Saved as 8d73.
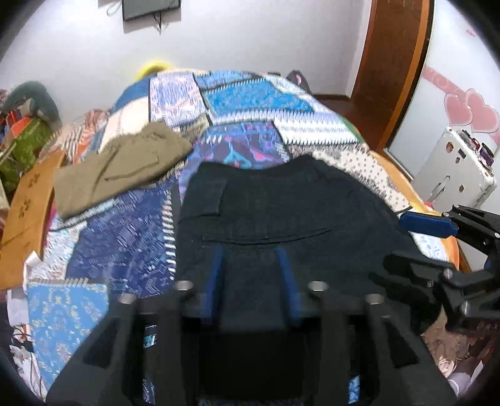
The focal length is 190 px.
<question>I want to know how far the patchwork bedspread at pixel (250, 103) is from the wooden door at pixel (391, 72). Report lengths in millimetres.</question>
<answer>1902mm</answer>
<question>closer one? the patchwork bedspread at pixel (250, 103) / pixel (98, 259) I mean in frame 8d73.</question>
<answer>pixel (98, 259)</answer>
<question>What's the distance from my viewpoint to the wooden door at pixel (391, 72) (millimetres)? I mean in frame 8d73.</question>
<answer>1181mm</answer>
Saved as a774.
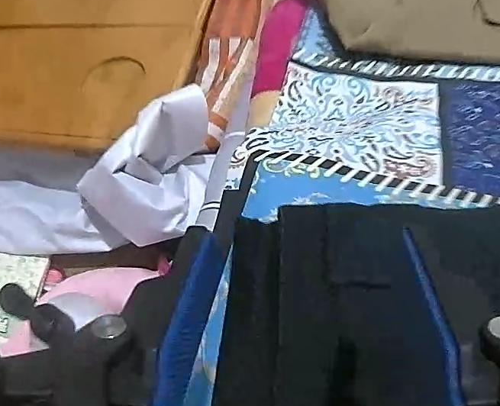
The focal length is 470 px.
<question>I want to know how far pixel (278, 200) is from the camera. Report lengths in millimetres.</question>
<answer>254mm</answer>
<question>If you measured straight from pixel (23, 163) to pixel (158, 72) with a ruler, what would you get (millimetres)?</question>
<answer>189mm</answer>
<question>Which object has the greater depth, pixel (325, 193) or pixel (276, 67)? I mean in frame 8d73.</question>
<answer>pixel (276, 67)</answer>
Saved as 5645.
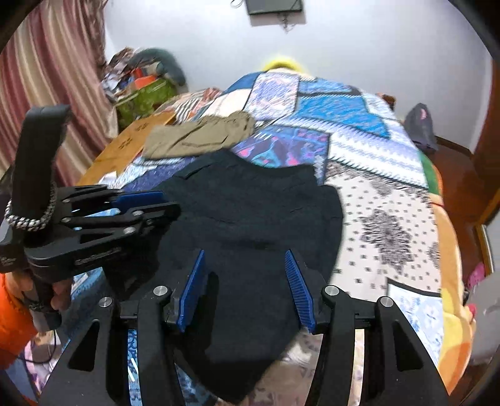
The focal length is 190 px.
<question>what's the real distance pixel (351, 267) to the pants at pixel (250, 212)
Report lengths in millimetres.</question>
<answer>122mm</answer>
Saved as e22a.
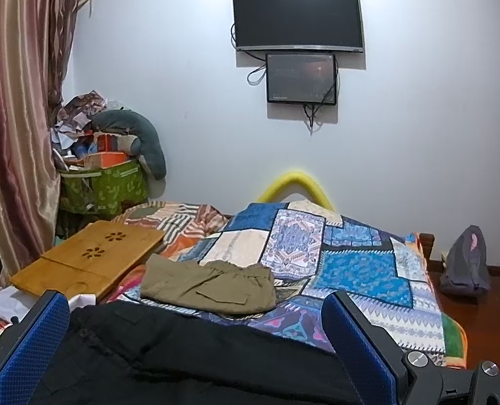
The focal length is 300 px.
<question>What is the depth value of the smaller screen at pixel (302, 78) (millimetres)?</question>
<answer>1596mm</answer>
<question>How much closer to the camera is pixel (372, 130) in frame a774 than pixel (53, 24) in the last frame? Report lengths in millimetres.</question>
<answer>1324mm</answer>
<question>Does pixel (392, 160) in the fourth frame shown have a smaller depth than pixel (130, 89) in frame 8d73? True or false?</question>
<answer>false</answer>
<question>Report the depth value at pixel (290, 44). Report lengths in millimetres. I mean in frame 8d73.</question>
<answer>1281mm</answer>
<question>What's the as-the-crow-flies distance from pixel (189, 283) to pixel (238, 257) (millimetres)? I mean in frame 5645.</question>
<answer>69mm</answer>
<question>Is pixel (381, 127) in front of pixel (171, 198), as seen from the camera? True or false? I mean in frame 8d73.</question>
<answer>false</answer>
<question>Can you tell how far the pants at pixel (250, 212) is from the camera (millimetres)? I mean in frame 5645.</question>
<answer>180mm</answer>
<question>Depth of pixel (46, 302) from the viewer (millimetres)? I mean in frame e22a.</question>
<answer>84mm</answer>
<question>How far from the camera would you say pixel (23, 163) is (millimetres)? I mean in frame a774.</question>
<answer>482mm</answer>
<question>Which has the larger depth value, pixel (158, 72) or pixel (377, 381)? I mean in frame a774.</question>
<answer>pixel (158, 72)</answer>
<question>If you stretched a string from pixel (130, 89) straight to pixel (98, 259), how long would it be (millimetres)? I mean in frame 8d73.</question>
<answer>688mm</answer>
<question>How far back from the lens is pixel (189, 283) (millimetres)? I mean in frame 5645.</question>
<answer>78mm</answer>
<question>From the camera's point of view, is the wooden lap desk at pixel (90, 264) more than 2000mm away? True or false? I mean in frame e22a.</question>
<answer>false</answer>
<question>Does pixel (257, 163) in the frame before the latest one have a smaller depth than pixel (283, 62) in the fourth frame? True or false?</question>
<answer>true</answer>
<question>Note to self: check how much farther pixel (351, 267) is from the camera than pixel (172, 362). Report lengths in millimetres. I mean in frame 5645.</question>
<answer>131mm</answer>
